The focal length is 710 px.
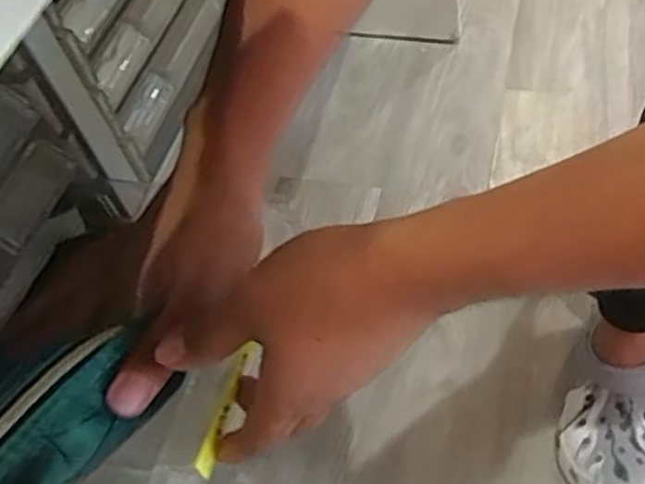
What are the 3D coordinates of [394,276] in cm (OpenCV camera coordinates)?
(2.9, 1.3, 27.7)

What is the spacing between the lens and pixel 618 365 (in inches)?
29.00

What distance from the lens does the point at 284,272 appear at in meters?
0.304

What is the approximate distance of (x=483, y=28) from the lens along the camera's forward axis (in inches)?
46.50

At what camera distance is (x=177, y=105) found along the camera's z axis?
562 mm

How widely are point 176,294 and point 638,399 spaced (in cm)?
54.0

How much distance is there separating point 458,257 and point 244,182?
0.156 metres

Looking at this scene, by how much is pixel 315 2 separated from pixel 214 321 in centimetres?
16.0

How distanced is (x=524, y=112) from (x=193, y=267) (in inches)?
31.90

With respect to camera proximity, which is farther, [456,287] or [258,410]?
[258,410]

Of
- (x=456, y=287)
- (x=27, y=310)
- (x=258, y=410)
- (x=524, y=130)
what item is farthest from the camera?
(x=524, y=130)

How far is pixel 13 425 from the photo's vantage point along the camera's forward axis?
0.360 metres

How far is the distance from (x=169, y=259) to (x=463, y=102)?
0.806 metres

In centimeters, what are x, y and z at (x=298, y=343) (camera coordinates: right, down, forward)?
(-0.8, 4.2, 30.9)

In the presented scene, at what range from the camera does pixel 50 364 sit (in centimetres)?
37.5

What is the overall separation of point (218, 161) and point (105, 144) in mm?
141

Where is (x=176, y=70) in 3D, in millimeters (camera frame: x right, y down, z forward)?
(-105, -129, 563)

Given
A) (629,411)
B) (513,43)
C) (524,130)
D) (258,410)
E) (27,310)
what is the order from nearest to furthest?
(258,410)
(27,310)
(629,411)
(524,130)
(513,43)

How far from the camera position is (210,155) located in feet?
1.264

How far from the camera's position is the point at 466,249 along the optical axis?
0.262m

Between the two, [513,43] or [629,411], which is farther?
[513,43]

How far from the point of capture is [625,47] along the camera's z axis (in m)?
1.129
